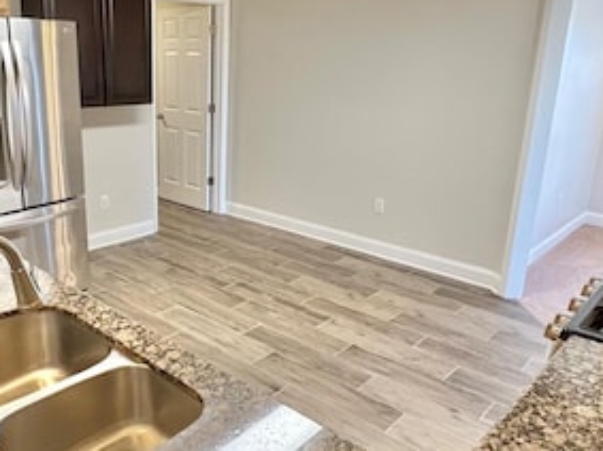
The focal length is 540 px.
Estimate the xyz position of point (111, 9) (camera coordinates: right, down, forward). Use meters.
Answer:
(-1.45, -1.63, 3.87)

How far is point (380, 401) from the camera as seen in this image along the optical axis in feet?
8.99

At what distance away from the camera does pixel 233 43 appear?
512 centimetres

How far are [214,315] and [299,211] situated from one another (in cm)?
184

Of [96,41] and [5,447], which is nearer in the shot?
[5,447]

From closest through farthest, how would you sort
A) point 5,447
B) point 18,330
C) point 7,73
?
point 5,447
point 18,330
point 7,73

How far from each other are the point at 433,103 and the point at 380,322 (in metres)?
1.71

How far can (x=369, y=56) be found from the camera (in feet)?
14.3

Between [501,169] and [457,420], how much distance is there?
76.3 inches

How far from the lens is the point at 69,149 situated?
3255mm

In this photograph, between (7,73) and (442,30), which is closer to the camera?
(7,73)

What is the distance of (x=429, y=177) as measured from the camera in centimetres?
429

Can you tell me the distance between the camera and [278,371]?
9.50 feet

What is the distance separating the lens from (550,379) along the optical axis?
1.17 meters

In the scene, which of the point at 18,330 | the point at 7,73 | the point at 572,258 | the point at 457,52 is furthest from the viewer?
the point at 572,258

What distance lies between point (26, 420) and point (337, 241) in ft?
12.7

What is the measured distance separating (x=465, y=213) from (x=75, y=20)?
10.3ft

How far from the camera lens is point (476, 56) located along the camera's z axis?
12.8ft

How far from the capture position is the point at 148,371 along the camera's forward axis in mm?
1174

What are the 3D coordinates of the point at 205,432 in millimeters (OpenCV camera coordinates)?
(-173, 355, 924)

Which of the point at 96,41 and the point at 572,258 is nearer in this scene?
the point at 96,41

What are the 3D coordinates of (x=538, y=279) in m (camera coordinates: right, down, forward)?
(1.76, 0.41, 4.46)

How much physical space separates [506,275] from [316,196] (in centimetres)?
170
